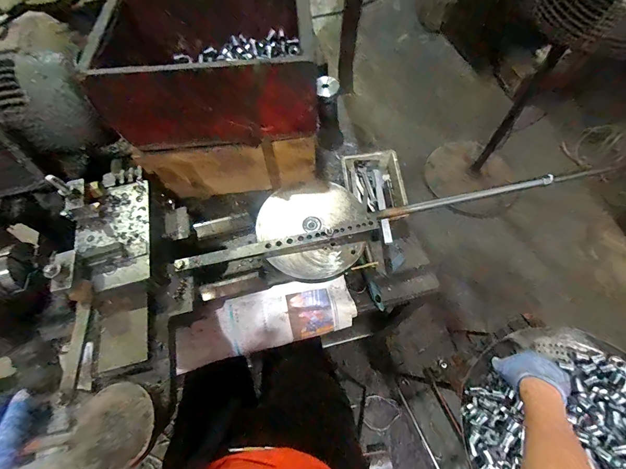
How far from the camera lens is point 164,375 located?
0.423 meters

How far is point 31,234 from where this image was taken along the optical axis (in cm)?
65.4

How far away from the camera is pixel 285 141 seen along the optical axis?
588 millimetres

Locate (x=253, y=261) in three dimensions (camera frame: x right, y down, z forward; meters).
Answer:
(-0.107, 0.049, 0.537)

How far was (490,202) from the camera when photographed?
1.481 m

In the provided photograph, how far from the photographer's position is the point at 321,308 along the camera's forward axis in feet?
1.900

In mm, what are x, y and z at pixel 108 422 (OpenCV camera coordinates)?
(-258, 237, 379)

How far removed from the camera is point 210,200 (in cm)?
70.8

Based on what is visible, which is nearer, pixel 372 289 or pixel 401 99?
pixel 372 289

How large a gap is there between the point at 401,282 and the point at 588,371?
14.78 inches

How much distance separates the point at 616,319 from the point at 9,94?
83.20 inches

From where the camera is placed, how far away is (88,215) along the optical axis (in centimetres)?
46.9

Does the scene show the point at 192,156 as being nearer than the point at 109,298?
No

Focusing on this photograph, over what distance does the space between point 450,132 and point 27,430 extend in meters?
1.829

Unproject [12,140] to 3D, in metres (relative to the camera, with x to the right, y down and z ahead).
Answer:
(-0.547, -0.170, 0.546)

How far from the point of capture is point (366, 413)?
3.756ft

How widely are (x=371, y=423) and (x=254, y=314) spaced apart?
2.820ft

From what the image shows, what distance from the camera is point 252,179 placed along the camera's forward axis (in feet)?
2.308

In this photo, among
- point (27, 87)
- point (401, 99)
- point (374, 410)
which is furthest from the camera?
point (401, 99)

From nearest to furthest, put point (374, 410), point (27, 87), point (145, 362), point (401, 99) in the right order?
point (145, 362) < point (27, 87) < point (374, 410) < point (401, 99)

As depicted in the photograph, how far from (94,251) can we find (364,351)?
3.293 ft

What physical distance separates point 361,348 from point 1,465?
1008 millimetres
